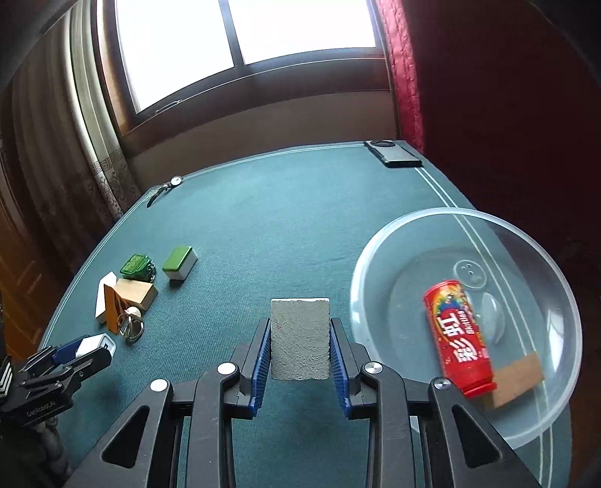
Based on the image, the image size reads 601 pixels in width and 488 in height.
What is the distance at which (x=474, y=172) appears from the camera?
41.5 centimetres

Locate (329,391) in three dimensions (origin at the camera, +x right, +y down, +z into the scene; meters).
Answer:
(0.019, 0.088, 0.144)

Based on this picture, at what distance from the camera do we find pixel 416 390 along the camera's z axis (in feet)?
0.222

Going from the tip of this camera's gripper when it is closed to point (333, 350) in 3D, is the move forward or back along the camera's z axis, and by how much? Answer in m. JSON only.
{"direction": "back", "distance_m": 0.027}

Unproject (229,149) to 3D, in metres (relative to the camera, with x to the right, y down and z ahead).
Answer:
(-0.244, -0.388, 0.684)

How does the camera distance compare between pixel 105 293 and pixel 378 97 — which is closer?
pixel 105 293

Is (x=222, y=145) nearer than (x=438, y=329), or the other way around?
(x=438, y=329)

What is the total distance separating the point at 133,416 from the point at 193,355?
144 millimetres

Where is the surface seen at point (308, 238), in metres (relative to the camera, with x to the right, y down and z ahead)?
(0.007, -0.030, 0.263)

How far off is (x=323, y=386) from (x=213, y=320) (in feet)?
0.386

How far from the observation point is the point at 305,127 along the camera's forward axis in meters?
0.625

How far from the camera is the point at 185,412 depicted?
0.062m

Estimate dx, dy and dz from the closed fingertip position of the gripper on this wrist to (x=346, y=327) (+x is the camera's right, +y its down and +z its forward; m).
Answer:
(0.034, 0.013, 0.047)

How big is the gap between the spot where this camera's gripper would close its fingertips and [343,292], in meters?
0.082

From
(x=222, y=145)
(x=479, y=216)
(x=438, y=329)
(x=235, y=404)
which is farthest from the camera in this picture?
(x=222, y=145)

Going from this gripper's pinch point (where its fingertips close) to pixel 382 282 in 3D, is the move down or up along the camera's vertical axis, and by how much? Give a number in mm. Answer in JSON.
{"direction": "up", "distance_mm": 22}

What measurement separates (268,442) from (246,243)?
0.217m

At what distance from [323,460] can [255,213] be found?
0.305 meters

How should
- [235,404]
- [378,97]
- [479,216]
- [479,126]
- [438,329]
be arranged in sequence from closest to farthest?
[235,404]
[438,329]
[479,216]
[479,126]
[378,97]

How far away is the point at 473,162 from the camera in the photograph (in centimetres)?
39.8

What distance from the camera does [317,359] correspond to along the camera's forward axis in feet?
0.370

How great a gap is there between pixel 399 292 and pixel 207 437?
0.606 ft

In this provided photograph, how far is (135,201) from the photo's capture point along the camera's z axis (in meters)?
0.792

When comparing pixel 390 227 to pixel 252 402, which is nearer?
pixel 252 402

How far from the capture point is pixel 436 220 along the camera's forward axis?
20.7 cm

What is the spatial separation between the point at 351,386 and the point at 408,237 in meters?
0.174

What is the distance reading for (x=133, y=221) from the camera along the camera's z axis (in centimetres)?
44.7
